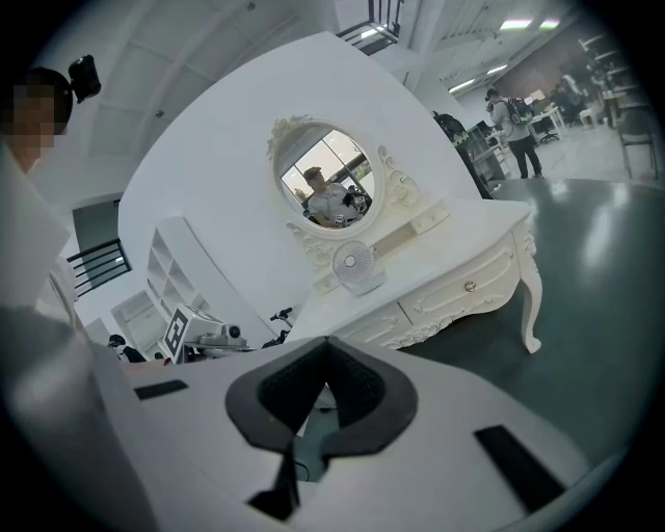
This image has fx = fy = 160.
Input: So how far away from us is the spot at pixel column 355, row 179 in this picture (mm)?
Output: 720
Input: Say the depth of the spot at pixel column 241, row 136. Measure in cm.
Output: 73.8
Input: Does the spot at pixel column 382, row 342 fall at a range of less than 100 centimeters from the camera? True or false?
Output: True
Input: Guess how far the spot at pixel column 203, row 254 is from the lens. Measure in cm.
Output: 105.4
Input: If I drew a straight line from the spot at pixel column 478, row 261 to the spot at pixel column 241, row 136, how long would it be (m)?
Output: 1.300
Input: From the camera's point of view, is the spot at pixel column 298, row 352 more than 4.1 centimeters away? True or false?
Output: True
